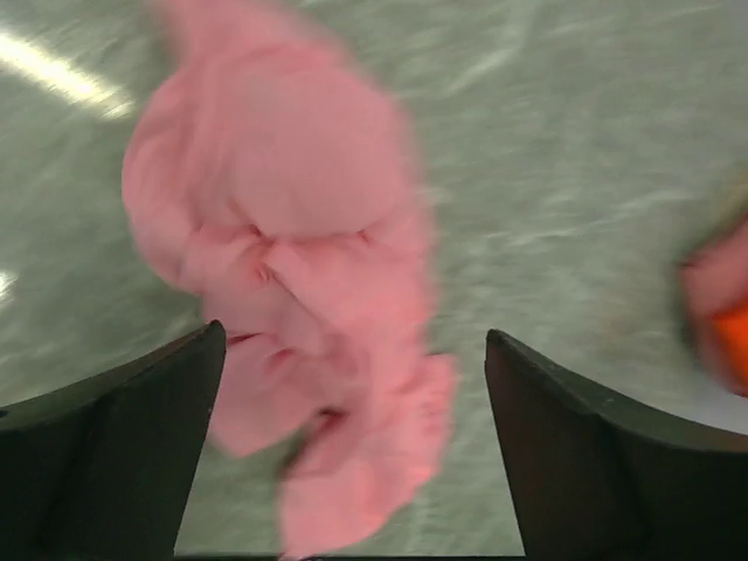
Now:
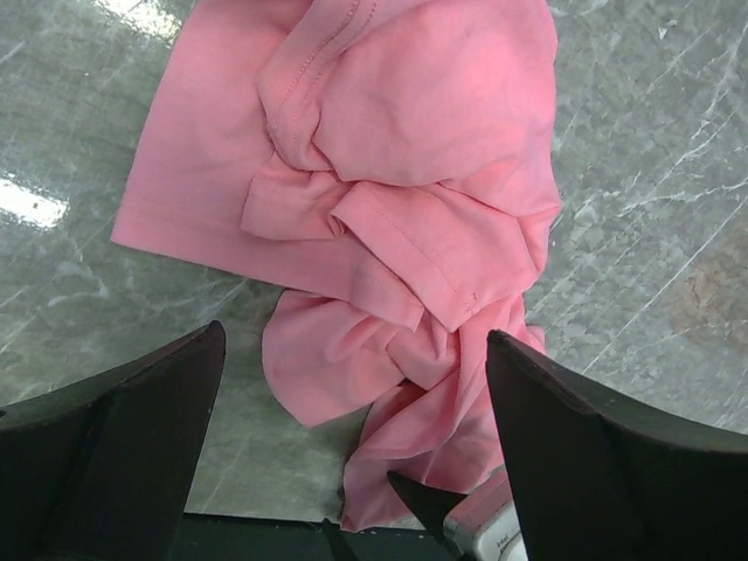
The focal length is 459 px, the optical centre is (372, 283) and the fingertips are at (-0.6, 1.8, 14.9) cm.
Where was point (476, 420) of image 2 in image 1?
[392, 438]
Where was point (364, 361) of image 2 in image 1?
[287, 391]
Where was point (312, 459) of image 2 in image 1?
[247, 491]
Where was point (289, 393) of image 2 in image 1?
[222, 425]
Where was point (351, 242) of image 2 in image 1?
[275, 286]
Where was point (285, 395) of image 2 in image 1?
[219, 428]
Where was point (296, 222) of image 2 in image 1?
[227, 275]
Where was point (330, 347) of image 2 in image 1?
[254, 379]
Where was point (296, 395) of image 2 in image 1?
[228, 427]
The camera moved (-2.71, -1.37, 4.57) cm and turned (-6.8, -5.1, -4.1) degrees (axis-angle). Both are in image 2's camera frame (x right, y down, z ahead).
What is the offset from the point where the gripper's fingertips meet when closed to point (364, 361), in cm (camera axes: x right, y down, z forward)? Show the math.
Same point in image 1: (287, 391)
Lens distortion: small
With the camera's turn undone = (287, 391) rotated by (6.8, 5.1, 4.1) degrees = (325, 329)
Parallax in x = 325 - 364 = -39 px
Pixels from centre = 325 - 372 = -47 px
Depth = (focal length * move right - pixels from centre * move ahead) / parallax = (459 * (-2.71) - (-47) * 4.57) / (-39) = (-1243.89 - (-214.79)) / (-39) = -1029.1 / (-39) = 26.4 cm
Right of the camera = (x - centre x) * depth / focal length = (364 - 372) * 26.4 / 459 = -0.5 cm
Down from the camera = (y - centre y) * depth / focal length = (361 - 283) * 26.4 / 459 = 4.5 cm
Offset = (right, down, depth) - fingertips = (-0.5, 4.5, 26.4) - (-0.6, 1.8, 14.9) = (0.1, 2.7, 11.5) cm
Between the fingers? no
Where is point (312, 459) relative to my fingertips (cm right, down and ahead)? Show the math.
Same point in image 1: (247, 491)
Lens distortion: small
With the camera's turn undone = (247, 491) rotated by (6.8, 5.1, 4.1) degrees = (283, 418)
Parallax in y = 418 - 459 = -41 px
Pixels from centre = 418 - 283 = 135 px
Depth = (focal length * move down - pixels from centre * move ahead) / parallax = (459 * (-1.37) - 135 * 4.57) / (-41) = (-628.83 - 616.95) / (-41) = -1245.78 / (-41) = 30.4 cm
Right of the camera = (x - centre x) * depth / focal length = (312 - 372) * 30.4 / 459 = -4.0 cm
Down from the camera = (y - centre y) * depth / focal length = (459 - 283) * 30.4 / 459 = 11.7 cm
Offset = (right, down, depth) - fingertips = (-4.0, 11.7, 30.4) - (-0.6, 1.8, 14.9) = (-3.4, 9.9, 15.5) cm
Between the fingers? no
